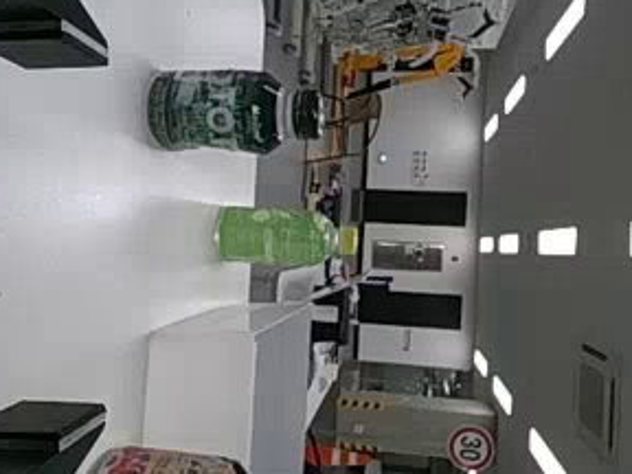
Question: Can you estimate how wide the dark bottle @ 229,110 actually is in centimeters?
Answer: Edge to edge, the dark bottle @ 229,110 spans 5.9 centimetres.

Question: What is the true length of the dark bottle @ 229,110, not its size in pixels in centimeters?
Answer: Based on the photo, the length of the dark bottle @ 229,110 is estimated at 13.2 centimetres.

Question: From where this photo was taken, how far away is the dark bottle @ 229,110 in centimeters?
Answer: The camera depth at the dark bottle @ 229,110 is 35.1 centimetres.

